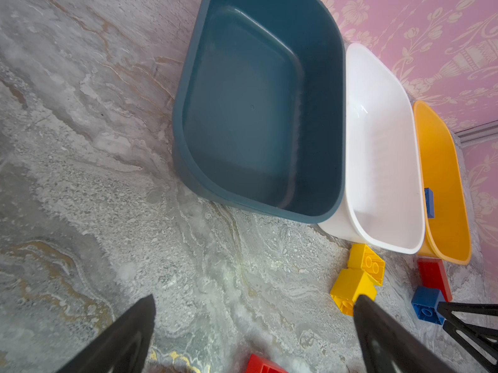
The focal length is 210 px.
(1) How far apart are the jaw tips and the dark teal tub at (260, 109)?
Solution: ~20.6 centimetres
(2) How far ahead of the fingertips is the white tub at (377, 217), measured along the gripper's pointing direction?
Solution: ~20.5 centimetres
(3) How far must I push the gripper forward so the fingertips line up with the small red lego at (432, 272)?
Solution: ~20.1 centimetres
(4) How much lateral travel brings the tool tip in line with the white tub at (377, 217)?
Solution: right: 19.1 centimetres
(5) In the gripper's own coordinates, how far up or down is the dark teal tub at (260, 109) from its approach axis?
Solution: up: 5.0 centimetres
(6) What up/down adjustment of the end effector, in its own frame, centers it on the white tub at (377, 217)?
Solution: down: 9.8 centimetres
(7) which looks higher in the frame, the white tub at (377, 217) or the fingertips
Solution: the white tub at (377, 217)
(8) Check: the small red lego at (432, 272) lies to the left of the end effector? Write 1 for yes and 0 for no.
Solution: 0
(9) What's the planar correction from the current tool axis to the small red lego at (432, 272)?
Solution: right: 31.2 centimetres; down: 20.4 centimetres
